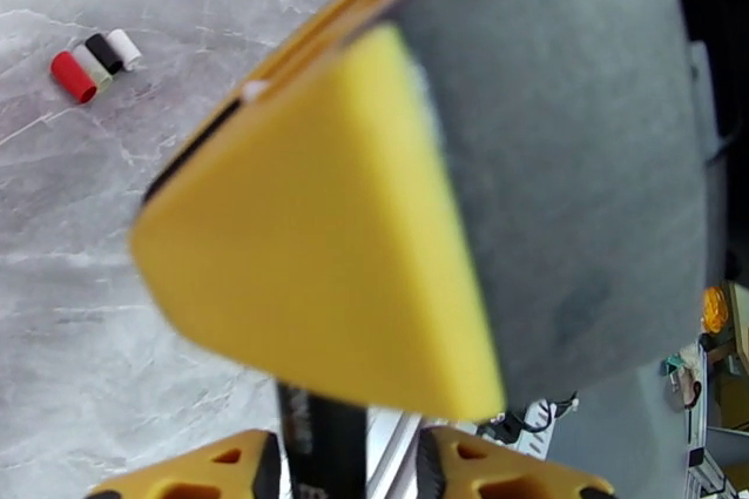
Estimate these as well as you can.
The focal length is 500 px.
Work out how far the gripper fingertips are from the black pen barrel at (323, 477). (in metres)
roughly 0.017 m
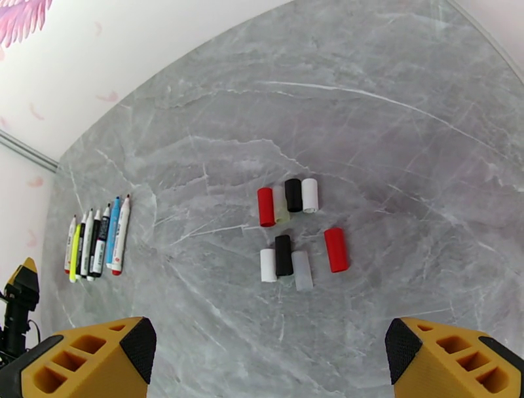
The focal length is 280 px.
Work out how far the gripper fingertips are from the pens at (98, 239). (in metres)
roughly 0.430 m
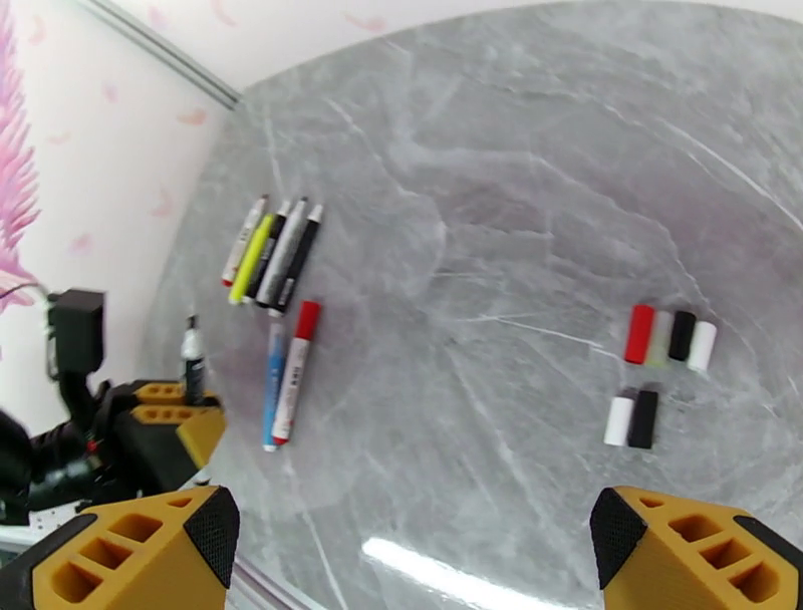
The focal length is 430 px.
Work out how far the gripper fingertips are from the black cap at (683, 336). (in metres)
roughly 0.229 m
